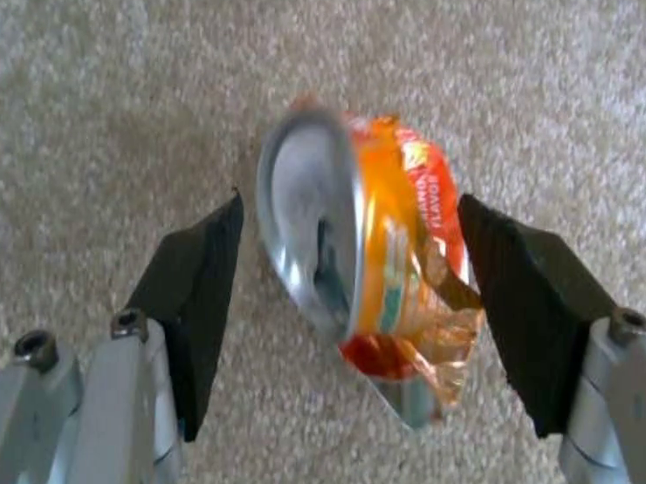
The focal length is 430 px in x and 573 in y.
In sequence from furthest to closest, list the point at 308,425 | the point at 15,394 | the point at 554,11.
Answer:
the point at 554,11 → the point at 308,425 → the point at 15,394

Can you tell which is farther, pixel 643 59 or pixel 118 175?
pixel 643 59

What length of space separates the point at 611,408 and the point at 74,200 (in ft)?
0.556

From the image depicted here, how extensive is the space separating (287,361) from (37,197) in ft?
0.338

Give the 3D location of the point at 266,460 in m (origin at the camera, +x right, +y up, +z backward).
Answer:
(-0.019, -0.056, -0.147)

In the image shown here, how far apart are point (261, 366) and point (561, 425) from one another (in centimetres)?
9.7

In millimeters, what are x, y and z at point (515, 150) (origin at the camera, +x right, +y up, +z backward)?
(91, 33, -200)

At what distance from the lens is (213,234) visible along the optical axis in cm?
10.8

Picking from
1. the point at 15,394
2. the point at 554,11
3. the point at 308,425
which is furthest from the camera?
the point at 554,11

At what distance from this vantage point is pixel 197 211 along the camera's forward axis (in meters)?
0.165

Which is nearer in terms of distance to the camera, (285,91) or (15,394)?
(15,394)

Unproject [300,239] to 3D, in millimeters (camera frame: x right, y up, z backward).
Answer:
(-8, 1, -147)

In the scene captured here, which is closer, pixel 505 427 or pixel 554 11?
pixel 505 427

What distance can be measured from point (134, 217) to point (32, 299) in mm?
39

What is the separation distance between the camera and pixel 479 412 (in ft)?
0.541

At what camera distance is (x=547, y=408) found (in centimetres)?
9.0

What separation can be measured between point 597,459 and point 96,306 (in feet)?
0.490

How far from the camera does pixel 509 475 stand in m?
0.161

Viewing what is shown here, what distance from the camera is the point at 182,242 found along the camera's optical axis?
0.338 ft

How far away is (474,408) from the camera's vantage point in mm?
165

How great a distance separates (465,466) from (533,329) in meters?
0.080

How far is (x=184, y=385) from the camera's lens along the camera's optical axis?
0.283ft

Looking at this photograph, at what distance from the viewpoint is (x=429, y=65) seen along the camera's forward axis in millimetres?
204
